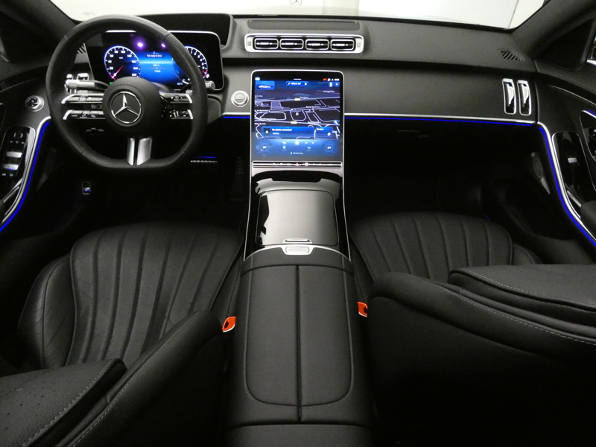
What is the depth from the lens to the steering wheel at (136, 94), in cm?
81.6
